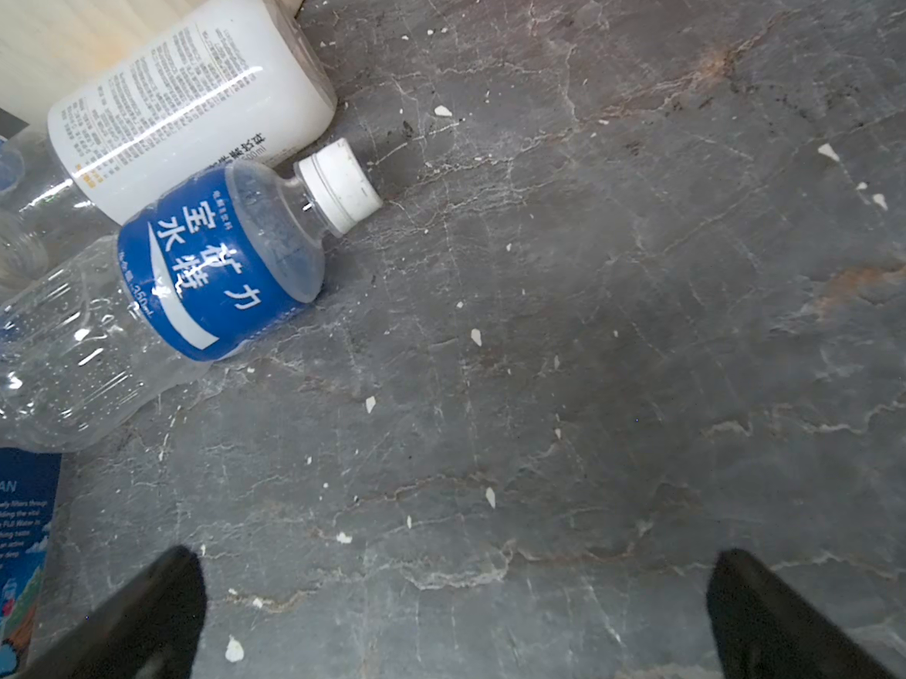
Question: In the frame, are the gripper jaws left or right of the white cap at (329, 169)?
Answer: Right.

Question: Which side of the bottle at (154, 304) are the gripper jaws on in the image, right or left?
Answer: Right.

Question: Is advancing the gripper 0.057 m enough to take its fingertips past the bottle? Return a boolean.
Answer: False

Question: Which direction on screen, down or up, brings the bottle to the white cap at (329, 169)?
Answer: Up.

